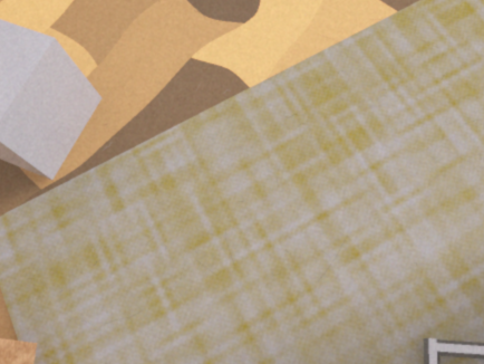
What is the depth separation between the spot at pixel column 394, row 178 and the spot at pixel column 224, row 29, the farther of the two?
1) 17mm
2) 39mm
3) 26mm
2
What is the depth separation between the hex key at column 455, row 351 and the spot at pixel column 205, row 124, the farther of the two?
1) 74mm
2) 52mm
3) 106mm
2
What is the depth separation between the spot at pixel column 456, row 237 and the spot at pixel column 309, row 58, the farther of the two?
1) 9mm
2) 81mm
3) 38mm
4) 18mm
3
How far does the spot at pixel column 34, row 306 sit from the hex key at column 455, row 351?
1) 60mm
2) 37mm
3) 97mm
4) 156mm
4
